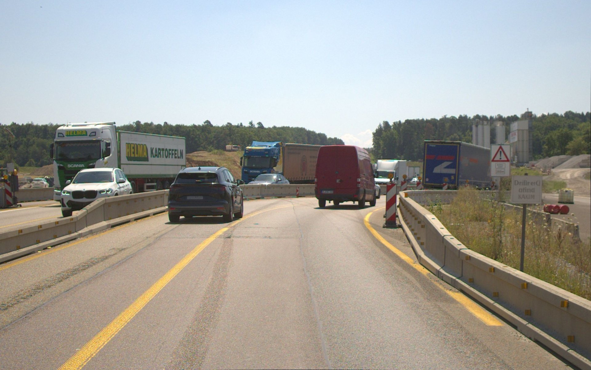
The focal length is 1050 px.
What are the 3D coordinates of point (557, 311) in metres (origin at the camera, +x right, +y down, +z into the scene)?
(2.32, 1.14, 9.26)

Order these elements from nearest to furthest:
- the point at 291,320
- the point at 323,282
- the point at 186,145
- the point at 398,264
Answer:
the point at 291,320 < the point at 323,282 < the point at 398,264 < the point at 186,145

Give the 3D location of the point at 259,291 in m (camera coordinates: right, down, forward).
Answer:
(-0.43, 1.35, 13.06)

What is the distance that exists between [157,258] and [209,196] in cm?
1133

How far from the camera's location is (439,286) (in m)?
14.0

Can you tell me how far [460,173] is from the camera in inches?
2865

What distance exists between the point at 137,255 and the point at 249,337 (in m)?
9.34

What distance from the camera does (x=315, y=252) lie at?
19.2 meters

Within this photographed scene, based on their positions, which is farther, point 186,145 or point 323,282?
point 186,145

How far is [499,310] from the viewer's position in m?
11.5

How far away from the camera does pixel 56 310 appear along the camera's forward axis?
37.0 feet

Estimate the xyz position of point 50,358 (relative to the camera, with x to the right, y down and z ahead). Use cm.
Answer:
(-193, 139, 836)

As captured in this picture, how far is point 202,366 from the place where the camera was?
8.10 metres

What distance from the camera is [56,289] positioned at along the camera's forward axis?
43.2 feet

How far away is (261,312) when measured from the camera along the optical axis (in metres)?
11.1

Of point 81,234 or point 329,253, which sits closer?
point 329,253

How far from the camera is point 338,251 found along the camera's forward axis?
19663mm

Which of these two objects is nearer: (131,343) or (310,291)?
(131,343)

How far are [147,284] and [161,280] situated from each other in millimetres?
463

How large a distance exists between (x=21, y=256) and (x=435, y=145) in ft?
188

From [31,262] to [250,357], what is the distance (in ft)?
32.3

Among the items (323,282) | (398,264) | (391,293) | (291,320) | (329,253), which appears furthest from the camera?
(329,253)

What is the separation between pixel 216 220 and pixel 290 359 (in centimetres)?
2178
